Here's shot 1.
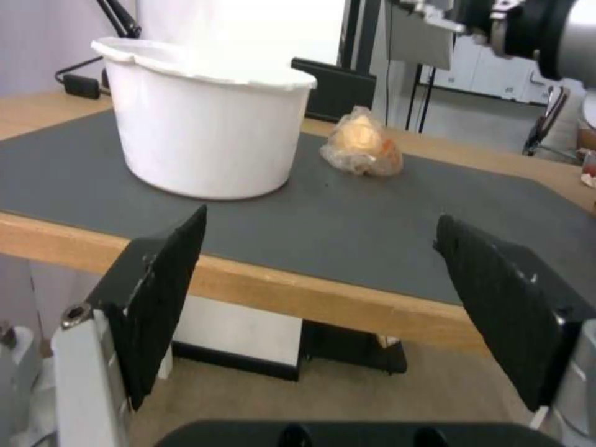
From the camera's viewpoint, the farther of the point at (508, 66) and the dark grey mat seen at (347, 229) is the point at (508, 66).
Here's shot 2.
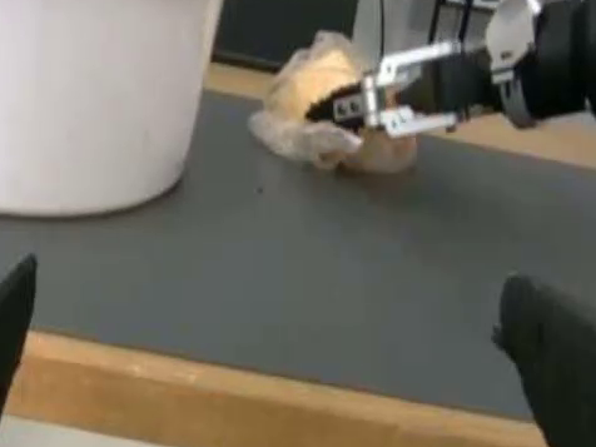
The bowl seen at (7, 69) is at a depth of twenty-four centimetres.
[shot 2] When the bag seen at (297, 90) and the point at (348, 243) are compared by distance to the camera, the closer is the point at (348, 243).
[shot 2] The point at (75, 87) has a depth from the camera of twenty-six centimetres.
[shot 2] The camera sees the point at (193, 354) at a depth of twenty-two centimetres.
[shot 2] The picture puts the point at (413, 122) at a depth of thirty-nine centimetres.
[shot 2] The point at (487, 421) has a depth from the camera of twenty-four centimetres.
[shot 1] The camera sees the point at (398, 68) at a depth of two hundred eighty centimetres.
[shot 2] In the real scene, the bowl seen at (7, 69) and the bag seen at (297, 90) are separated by twenty-two centimetres, point to point.
